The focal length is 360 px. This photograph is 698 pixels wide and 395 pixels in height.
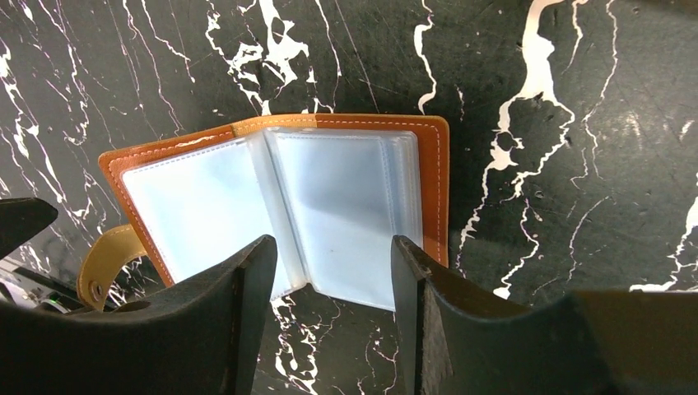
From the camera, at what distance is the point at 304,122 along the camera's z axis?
0.154 meters

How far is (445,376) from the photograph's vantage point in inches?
2.76

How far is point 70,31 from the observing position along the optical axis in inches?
7.55

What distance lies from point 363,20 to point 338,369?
234 millimetres

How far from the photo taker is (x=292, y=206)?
6.83 inches

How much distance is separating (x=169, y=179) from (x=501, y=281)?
0.511ft

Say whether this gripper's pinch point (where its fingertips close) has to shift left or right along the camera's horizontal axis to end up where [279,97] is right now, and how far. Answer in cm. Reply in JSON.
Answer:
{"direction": "left", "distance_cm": 2.4}

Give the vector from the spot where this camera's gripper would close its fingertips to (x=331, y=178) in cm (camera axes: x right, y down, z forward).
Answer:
(0.0, -2.7, 0.4)

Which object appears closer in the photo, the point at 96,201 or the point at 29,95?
the point at 29,95

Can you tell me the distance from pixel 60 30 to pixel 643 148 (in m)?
0.277

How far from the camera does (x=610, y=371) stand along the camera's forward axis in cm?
3.1

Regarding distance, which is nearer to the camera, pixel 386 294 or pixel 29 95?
pixel 386 294

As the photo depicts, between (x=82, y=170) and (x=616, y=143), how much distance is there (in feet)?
1.055

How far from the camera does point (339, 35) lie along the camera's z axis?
13.5 centimetres

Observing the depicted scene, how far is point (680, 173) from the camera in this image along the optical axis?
0.114 metres

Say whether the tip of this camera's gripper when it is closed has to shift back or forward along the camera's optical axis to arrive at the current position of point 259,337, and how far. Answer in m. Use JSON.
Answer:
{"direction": "back", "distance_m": 0.025}

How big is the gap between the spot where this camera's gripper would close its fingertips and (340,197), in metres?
0.021

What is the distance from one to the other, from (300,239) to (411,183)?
69 millimetres

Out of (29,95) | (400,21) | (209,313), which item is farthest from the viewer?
(29,95)

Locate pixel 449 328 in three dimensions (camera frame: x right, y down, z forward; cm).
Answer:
(1.9, 2.4, 6.6)

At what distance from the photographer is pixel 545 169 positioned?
0.428 ft

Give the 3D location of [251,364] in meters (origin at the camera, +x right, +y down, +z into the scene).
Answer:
(-0.031, 0.052, 0.112)

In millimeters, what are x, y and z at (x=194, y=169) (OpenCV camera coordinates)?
(-68, -14, 155)

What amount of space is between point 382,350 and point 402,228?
11.4 centimetres

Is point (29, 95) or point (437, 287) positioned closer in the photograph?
point (437, 287)

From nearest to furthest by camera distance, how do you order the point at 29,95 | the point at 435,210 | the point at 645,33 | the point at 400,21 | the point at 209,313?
the point at 209,313 → the point at 645,33 → the point at 400,21 → the point at 435,210 → the point at 29,95

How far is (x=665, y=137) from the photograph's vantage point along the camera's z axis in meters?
0.111
